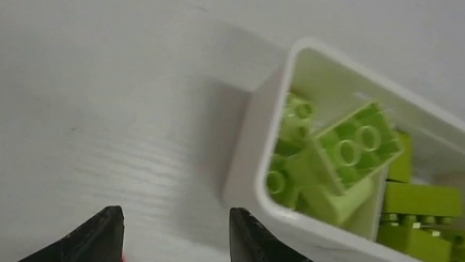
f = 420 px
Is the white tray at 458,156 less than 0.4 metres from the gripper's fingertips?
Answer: Yes
